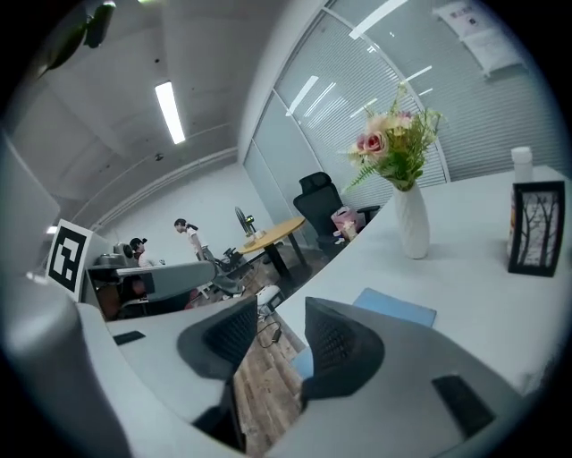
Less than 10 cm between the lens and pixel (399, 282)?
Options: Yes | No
No
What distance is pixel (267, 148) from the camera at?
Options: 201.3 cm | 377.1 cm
201.3 cm
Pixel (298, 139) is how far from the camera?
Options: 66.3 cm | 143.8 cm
143.8 cm
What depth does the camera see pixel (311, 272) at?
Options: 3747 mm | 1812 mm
1812 mm
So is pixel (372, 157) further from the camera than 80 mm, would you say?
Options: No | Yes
Yes
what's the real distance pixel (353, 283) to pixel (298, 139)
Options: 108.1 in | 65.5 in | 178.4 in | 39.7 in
65.5 in
